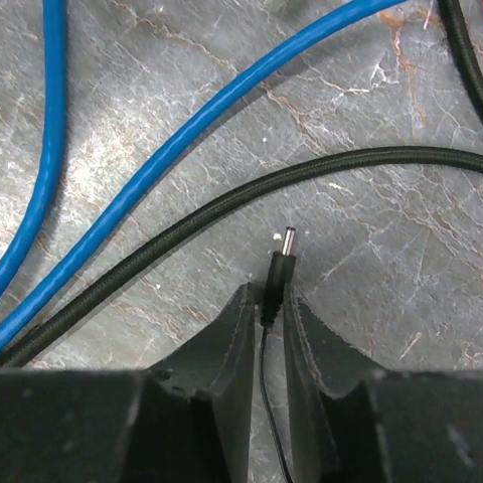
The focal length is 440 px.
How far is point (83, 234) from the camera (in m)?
0.146
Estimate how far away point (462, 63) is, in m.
0.155
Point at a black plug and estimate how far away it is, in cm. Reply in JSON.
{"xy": [283, 261], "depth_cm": 15.2}
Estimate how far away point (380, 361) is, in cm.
16.3
